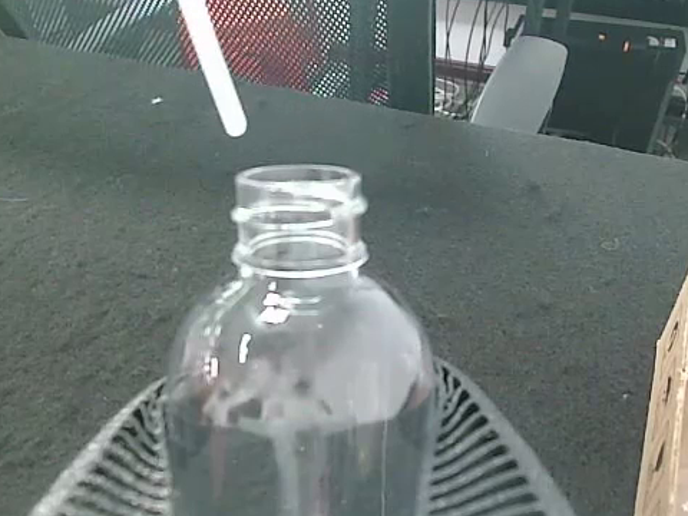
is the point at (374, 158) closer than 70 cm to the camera Yes.
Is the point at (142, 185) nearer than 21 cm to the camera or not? No.
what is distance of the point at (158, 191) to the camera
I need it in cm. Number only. 38.1
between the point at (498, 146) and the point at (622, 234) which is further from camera point at (498, 146)
